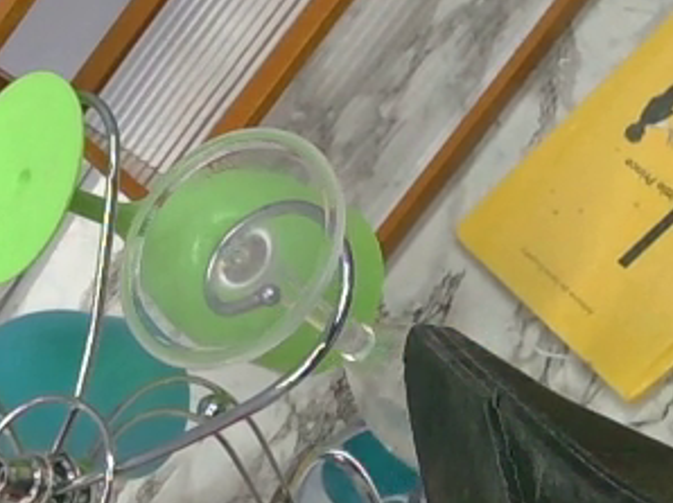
Prompt: What's the depth to the spot at x=1, y=276? Answer in a sentence.
Response: The spot at x=1, y=276 is at a depth of 27.6 cm.

Prompt: From the camera's point of view, is the spot at x=439, y=456 more than 20 cm away?
Response: nope

Prompt: Which is more close to camera, the spot at x=147, y=337 or the spot at x=468, y=197? Answer in a sentence.
Response: For the spot at x=147, y=337 versus the spot at x=468, y=197, closer to the camera is the spot at x=147, y=337.

Prompt: Find the distance between the spot at x=213, y=307 and the camera. Answer in a sentence.
Response: The estimated depth of the spot at x=213, y=307 from the camera is 23.9 cm.

Prompt: Farther one, the spot at x=161, y=325 or the spot at x=441, y=177? Answer in a sentence.
Response: Depth comparison of the spot at x=161, y=325 and the spot at x=441, y=177: the farther is the spot at x=441, y=177.

Prompt: How far from the spot at x=213, y=307 is the spot at x=1, y=276? Answer in a sentence.
Response: The distance from the spot at x=1, y=276 to the spot at x=213, y=307 is 8.4 cm.

